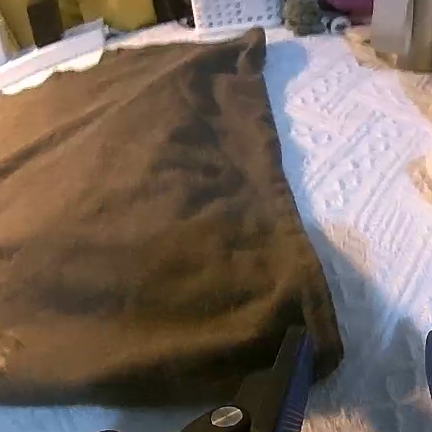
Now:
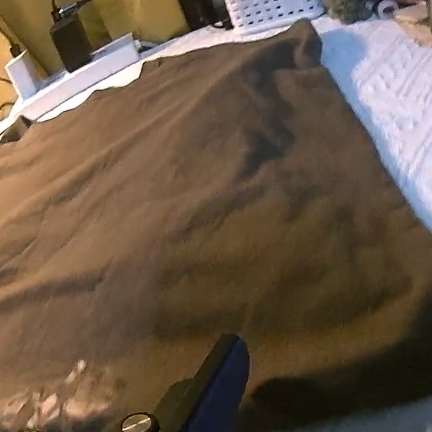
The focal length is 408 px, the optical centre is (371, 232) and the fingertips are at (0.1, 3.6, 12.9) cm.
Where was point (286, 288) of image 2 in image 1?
[165, 277]
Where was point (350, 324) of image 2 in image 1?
[213, 317]
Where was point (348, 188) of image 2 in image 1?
[247, 191]
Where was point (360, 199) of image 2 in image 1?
[253, 202]
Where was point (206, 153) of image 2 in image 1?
[130, 143]
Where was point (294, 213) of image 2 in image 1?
[190, 208]
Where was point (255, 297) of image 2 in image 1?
[137, 282]
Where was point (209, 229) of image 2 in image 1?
[114, 214]
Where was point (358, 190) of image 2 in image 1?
[255, 194]
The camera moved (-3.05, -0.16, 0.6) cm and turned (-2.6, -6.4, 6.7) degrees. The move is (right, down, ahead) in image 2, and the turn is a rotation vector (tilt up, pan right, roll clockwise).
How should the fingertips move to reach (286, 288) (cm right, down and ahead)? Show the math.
Same point in image 1: (165, 277)
Lens distortion: too large to triangulate
Depth ≈ 14.8 cm
Right of the camera = (x - centre x) · depth / focal length = (286 - 371) · 14.8 / 408 = -3.1 cm
Down from the camera = (y - centre y) · depth / focal length = (288 - 232) · 14.8 / 408 = 2.0 cm
From the fingertips = (right, down, depth) - fingertips = (-3.1, 2.0, 14.8) - (0.1, 3.6, 12.9) = (-3.2, -1.6, 1.9) cm
Would the fingertips close on that exact spot? no
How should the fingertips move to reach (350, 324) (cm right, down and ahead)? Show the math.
Same point in image 1: (213, 317)
Lens distortion: too large to triangulate
Depth ≈ 13.6 cm
Right of the camera = (x - centre x) · depth / focal length = (350 - 371) · 13.6 / 408 = -0.7 cm
Down from the camera = (y - centre y) · depth / focal length = (324 - 232) · 13.6 / 408 = 3.1 cm
From the fingertips = (right, down, depth) - fingertips = (-0.7, 3.1, 13.6) - (0.1, 3.6, 12.9) = (-0.8, -0.5, 0.7) cm
Would the fingertips close on that exact spot? maybe
